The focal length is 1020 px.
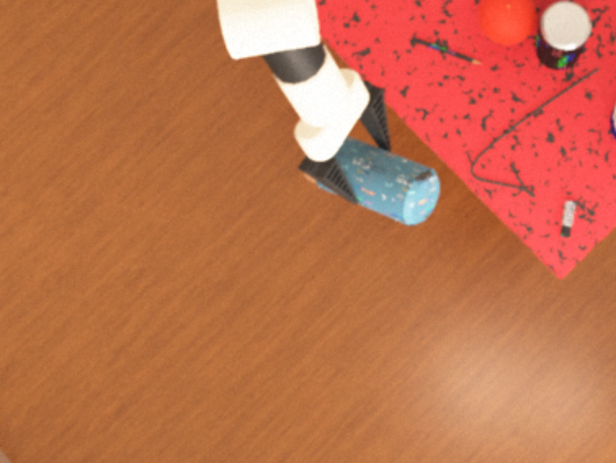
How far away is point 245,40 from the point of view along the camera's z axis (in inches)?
32.70

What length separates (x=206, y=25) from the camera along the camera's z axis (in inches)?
96.71

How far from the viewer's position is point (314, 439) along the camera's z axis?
7.653ft

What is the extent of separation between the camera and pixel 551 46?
1.296 metres

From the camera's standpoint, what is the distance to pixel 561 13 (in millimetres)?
1288

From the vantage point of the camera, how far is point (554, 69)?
1.395 meters

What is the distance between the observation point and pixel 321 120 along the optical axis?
0.941m

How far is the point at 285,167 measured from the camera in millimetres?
2397
